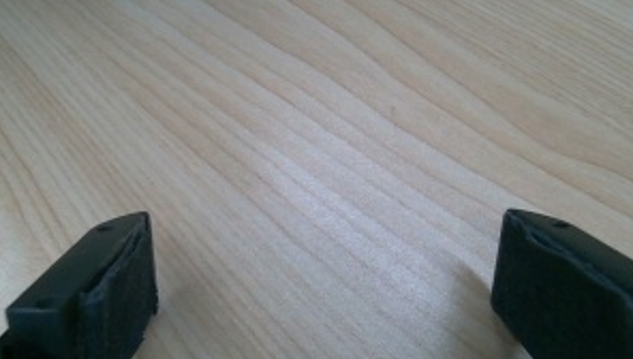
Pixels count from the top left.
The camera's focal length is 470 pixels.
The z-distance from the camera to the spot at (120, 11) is 151 mm.
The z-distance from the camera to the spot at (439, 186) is 121 mm.
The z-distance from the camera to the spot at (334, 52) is 145 mm.
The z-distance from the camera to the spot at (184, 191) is 116 mm.
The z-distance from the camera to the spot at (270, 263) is 107 mm.
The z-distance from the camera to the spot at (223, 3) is 155 mm.
